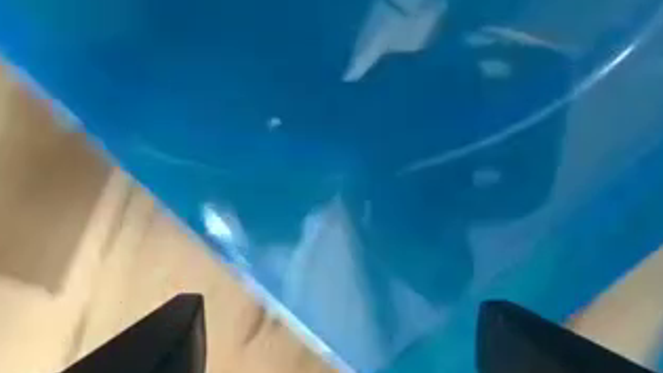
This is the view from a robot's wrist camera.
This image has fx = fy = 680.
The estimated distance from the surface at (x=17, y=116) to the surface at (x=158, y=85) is two centimetres.
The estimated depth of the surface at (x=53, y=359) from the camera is twelve centimetres.
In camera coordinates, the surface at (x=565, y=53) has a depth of twelve centimetres.
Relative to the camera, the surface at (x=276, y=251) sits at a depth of twelve centimetres.
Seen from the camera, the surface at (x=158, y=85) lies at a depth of ten centimetres.
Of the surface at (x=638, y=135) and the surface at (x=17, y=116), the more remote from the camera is the surface at (x=638, y=135).
